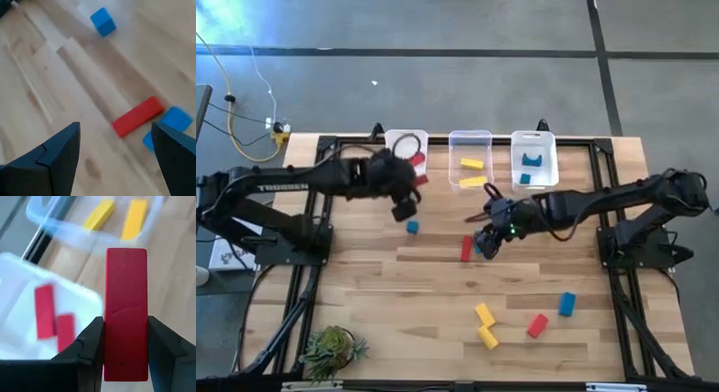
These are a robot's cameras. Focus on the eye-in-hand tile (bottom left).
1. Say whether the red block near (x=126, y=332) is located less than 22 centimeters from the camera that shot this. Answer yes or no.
Yes.
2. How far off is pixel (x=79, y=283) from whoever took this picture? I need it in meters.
0.32
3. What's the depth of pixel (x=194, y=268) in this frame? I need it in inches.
10
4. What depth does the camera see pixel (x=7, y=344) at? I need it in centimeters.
32
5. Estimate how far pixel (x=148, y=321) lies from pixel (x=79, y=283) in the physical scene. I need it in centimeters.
23
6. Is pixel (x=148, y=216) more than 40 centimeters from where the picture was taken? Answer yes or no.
No.
